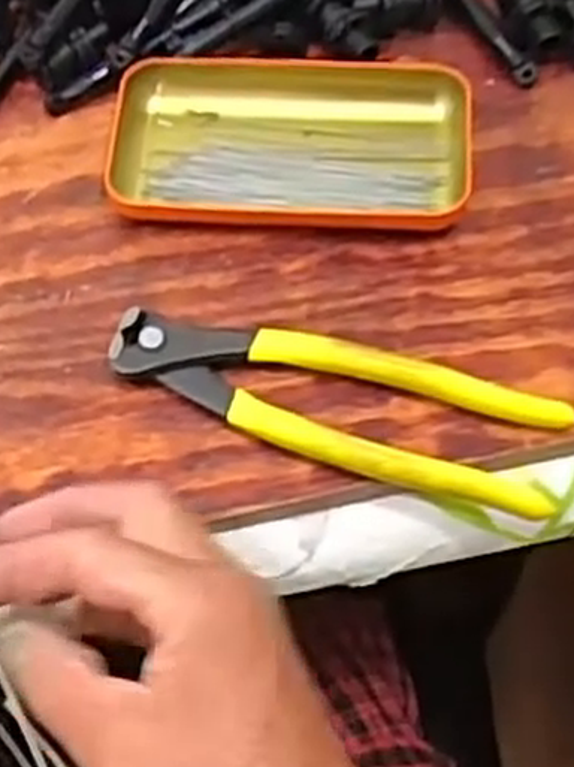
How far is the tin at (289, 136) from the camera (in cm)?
46.4
